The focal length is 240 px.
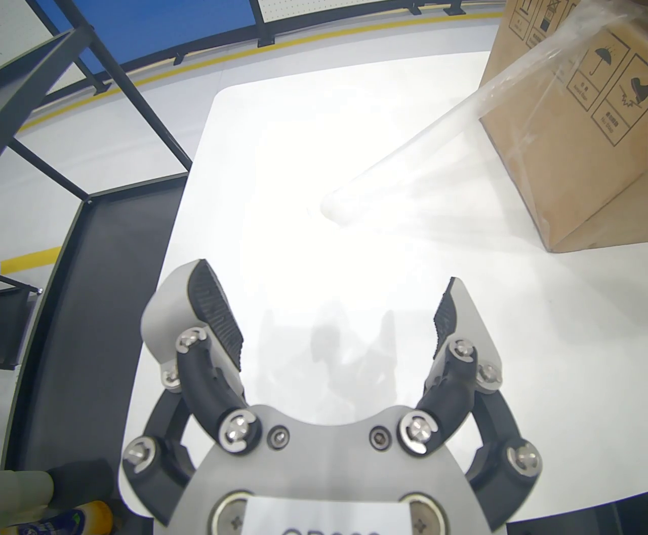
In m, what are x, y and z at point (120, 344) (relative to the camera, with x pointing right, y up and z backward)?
(-0.397, -0.145, -0.439)

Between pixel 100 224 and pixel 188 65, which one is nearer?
pixel 100 224

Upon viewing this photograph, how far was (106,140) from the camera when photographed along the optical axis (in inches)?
58.55

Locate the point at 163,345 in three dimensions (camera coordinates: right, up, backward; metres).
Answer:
(-0.061, -0.028, -0.086)

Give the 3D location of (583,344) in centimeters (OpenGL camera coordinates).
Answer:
(21.7, -6.6, -19.0)

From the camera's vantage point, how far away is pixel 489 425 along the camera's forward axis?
0.074m

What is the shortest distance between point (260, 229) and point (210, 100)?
6.000 ft

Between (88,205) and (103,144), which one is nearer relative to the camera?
(88,205)

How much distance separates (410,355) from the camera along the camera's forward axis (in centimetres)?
20.7

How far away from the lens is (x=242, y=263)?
268mm

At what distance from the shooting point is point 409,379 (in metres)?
0.200

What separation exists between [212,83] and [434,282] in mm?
2182

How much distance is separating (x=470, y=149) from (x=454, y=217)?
0.110m

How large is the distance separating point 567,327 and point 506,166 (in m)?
0.188

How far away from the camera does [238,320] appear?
0.241 m

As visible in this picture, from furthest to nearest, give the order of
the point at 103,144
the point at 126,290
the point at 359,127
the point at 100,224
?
the point at 103,144
the point at 100,224
the point at 126,290
the point at 359,127

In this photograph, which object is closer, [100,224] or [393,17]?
[100,224]

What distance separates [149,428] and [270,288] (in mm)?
181

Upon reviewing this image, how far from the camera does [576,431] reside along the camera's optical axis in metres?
0.165

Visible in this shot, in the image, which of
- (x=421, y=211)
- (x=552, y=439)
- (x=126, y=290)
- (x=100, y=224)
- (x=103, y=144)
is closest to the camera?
(x=552, y=439)

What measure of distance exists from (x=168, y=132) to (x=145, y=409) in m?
0.565

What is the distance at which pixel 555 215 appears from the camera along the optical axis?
0.207m

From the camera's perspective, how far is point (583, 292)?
0.207m
